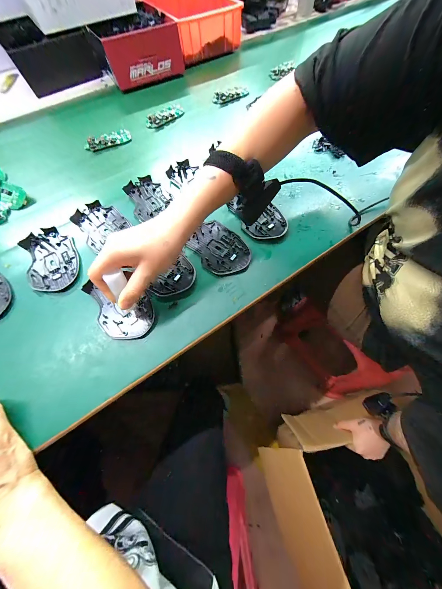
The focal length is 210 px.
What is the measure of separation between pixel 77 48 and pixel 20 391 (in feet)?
2.60

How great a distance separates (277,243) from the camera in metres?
0.34

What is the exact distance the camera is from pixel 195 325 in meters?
0.30

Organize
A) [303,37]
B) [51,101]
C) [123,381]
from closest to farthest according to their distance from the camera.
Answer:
[123,381] < [51,101] < [303,37]

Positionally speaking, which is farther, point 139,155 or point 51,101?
point 51,101

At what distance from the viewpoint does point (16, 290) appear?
32.6cm

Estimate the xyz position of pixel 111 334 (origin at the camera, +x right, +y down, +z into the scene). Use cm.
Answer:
(-14.7, 5.3, 29.9)

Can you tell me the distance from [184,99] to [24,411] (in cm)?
70.1

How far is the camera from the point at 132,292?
0.812 feet

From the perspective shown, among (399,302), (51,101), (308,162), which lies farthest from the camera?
(51,101)

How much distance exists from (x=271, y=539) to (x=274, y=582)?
3.86 inches

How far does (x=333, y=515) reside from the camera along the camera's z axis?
0.71 meters

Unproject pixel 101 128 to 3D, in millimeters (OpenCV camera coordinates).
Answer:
(-276, -389, 490)

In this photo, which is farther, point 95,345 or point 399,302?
point 95,345

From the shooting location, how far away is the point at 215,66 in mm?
590

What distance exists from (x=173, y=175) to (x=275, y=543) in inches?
48.80

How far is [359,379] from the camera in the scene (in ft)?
2.19

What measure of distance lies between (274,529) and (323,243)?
3.523ft

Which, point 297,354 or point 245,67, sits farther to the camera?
point 297,354

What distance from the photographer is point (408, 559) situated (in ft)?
2.13

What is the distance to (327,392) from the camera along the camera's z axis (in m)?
0.92

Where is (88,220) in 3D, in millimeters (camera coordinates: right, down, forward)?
(-224, -129, 367)

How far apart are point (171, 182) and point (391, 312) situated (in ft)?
1.33
